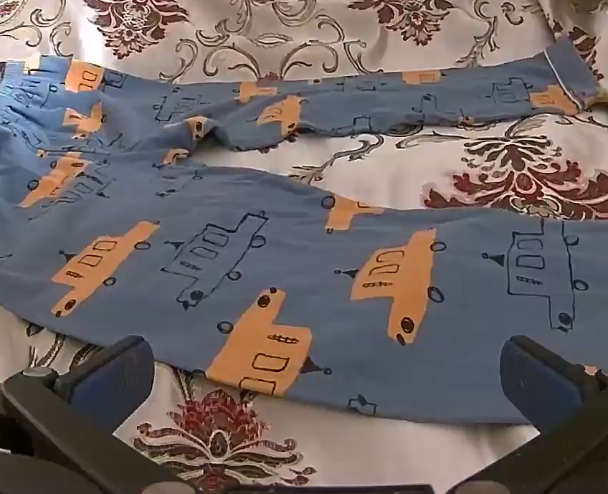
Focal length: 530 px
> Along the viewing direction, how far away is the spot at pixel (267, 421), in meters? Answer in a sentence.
Seen from the camera, the spot at pixel (267, 421) lies at a depth of 0.222 m.
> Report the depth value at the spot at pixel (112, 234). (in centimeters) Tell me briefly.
The depth of the spot at pixel (112, 234) is 33.8 cm.
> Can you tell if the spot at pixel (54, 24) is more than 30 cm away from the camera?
Yes
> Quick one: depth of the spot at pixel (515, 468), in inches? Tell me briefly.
The depth of the spot at pixel (515, 468) is 2.4 in.
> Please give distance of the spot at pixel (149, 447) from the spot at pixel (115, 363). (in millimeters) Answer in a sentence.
Measured in 3D, the distance from the spot at pixel (149, 447) to the spot at pixel (115, 363) is 124 mm.
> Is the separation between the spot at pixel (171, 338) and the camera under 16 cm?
No
